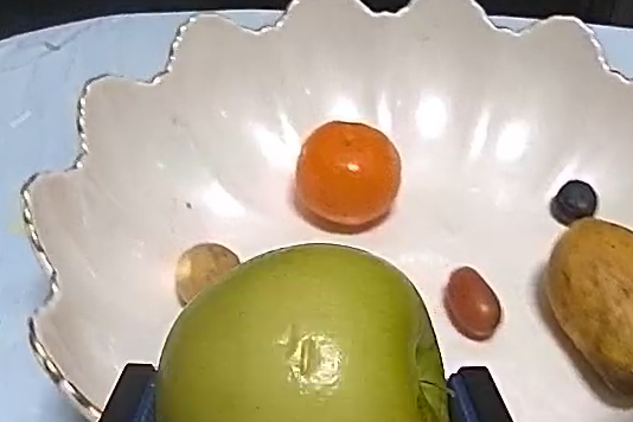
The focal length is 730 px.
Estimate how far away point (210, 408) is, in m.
0.093
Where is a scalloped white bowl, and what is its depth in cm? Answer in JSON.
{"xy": [122, 140], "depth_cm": 28.1}
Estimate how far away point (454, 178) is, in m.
0.333
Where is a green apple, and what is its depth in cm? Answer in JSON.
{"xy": [301, 391], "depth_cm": 9.1}
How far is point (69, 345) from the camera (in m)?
0.203
